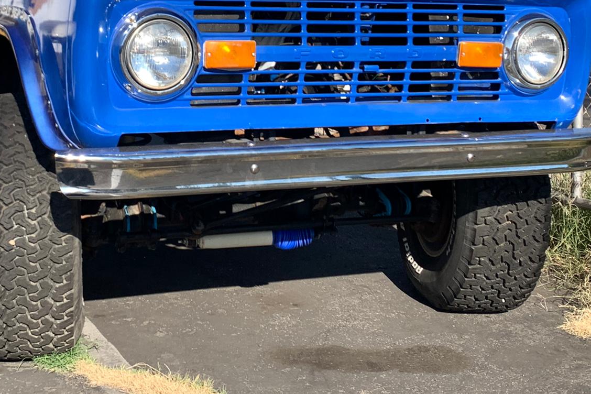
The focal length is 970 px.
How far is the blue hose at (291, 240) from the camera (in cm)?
362.9
